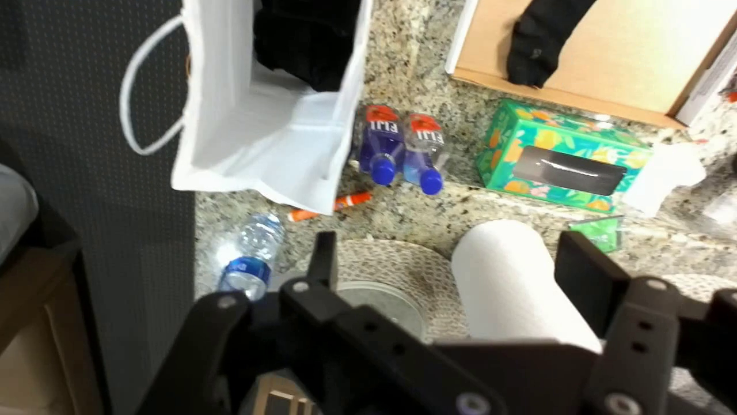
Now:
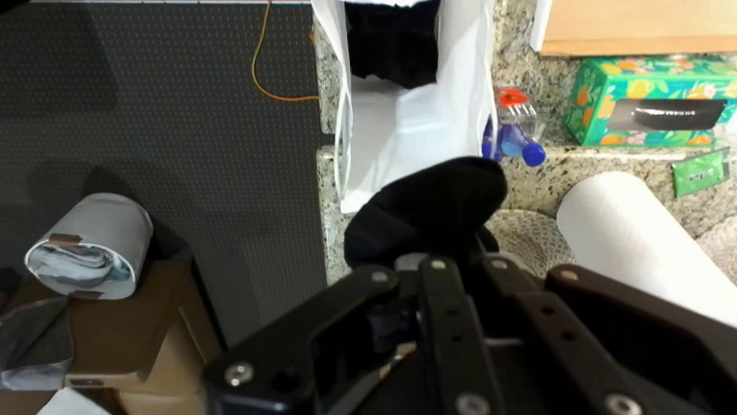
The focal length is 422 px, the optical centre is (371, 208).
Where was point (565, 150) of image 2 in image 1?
[469, 188]
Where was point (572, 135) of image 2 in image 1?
[480, 176]
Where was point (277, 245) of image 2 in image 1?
[181, 255]
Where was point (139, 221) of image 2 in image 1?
[21, 197]
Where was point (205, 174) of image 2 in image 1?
[112, 162]
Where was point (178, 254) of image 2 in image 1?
[63, 245]
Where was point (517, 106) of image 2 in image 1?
[425, 132]
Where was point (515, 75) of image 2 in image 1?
[433, 104]
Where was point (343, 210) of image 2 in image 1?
[177, 186]
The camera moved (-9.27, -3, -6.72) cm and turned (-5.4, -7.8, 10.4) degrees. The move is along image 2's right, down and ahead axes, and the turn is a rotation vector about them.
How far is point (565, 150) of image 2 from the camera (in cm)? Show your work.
In image 1: (469, 188)
Lens distortion: small
With the camera's turn undone = (469, 188) rotated by (5.4, 7.8, -10.4) degrees = (524, 123)
Disparity in x = 524 - 565 = -41 px
Pixels from centre = 524 - 371 = 153 px
Depth = (focal length * move right - pixels from centre * move ahead) / disparity = (422 * (-9.27) - 153 * (-6.72)) / (-41) = (-3911.94 - (-1028.16)) / (-41) = -2883.78 / (-41) = 70.3 cm
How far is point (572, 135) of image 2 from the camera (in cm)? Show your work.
In image 1: (480, 176)
Lens distortion: small
With the camera's turn undone = (480, 176) rotated by (5.4, 7.8, -10.4) degrees = (534, 108)
Disparity in x = 534 - 572 = -38 px
Pixels from centre = 534 - 371 = 163 px
Depth = (focal length * move right - pixels from centre * move ahead) / disparity = (422 * (-9.27) - 163 * (-6.72)) / (-38) = (-3911.94 - (-1095.36)) / (-38) = -2816.58 / (-38) = 74.1 cm
